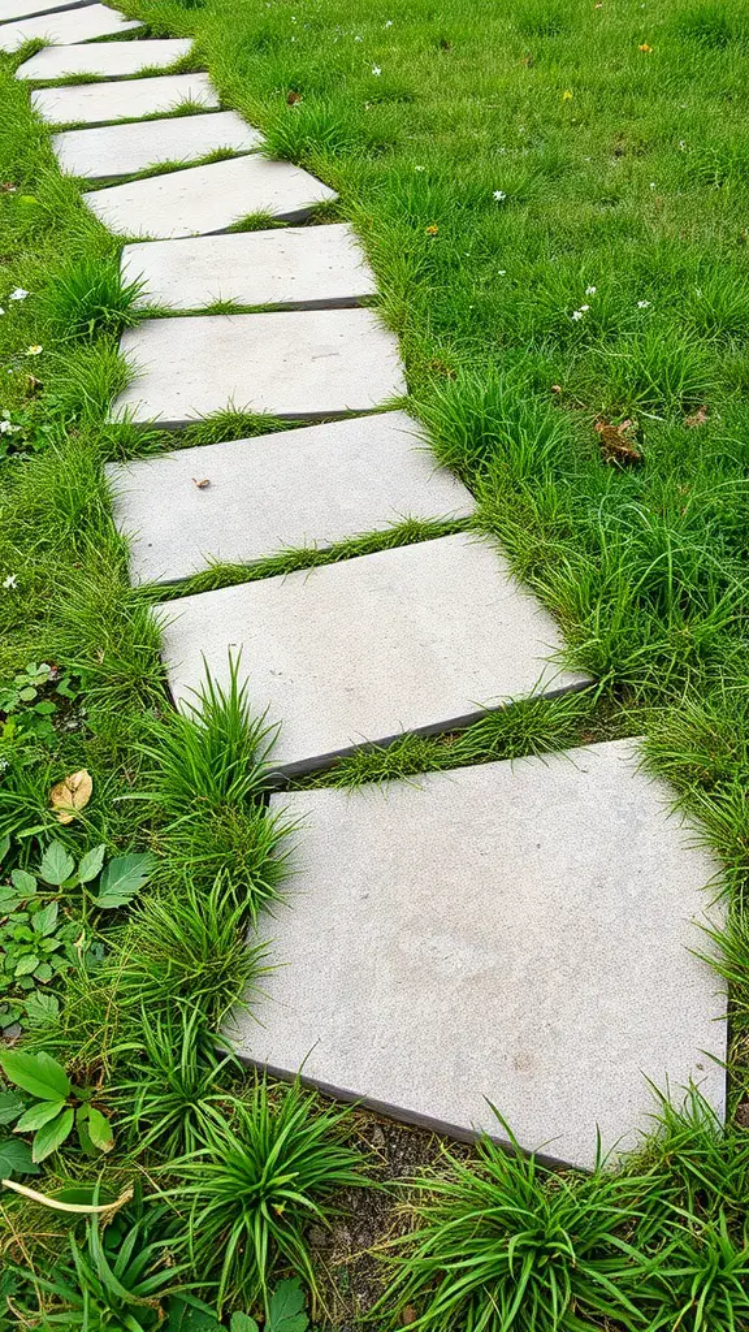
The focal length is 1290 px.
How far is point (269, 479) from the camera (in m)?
2.081
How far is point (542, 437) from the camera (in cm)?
204.7
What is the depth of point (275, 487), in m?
2.062
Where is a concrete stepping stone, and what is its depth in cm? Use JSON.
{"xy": [497, 952], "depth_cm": 141.2}
